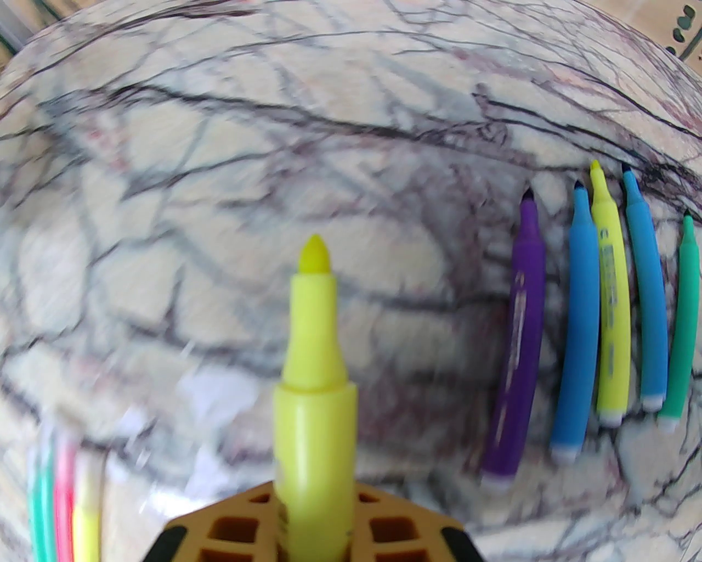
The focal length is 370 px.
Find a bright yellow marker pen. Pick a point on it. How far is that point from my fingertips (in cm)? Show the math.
Where the fingertips would meet: at (324, 467), depth ≈ 9.0 cm
Bright yellow marker pen: at (315, 400), depth ≈ 5.5 cm
Ahead = object depth - fingertip depth = 5.5 - 9.0 = -3.5 cm
Right of the fingertips ≈ -0.2 cm
Down from the fingertips ≈ -3.1 cm
Total distance = √(ahead² + right² + down²) = √((-3.5)² + (-0.2)² + (-3.1)²) = 4.7 cm
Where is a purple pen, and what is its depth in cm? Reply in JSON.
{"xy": [505, 442], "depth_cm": 11.0}
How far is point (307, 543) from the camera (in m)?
0.05
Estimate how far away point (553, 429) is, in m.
0.11
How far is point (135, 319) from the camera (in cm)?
16.3
